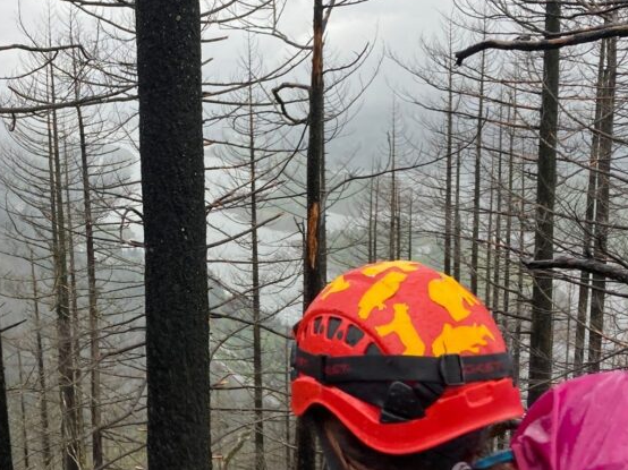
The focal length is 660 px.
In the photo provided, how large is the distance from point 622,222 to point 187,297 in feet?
37.4

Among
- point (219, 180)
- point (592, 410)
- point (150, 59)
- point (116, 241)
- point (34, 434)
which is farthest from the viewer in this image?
point (34, 434)

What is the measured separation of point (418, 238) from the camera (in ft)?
95.2

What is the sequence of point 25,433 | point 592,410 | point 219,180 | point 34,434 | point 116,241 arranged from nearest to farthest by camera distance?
point 592,410, point 116,241, point 219,180, point 25,433, point 34,434

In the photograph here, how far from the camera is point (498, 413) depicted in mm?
1453

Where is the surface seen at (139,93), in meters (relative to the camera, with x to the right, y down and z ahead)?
(-1.08, -0.87, 3.97)

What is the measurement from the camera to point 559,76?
11.7m

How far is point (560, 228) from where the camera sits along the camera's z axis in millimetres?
11290

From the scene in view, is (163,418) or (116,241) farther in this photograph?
(116,241)

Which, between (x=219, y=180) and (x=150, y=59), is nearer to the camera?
(x=150, y=59)

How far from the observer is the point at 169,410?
3.88 meters

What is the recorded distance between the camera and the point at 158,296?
154 inches

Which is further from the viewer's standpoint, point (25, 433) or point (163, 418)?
point (25, 433)

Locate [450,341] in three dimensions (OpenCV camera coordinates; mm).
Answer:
(284, 231, 1470)

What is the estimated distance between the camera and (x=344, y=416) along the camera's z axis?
4.69 ft

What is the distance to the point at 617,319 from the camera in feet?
48.0

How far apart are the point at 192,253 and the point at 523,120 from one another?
11.5 meters

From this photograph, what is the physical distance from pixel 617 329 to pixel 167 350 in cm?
1241

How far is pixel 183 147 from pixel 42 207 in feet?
50.8

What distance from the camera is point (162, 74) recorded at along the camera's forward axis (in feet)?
12.7

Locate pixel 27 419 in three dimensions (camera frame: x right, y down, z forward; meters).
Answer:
(-10.30, 6.66, 22.19)

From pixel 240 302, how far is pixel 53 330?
11160 millimetres

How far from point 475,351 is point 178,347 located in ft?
8.93
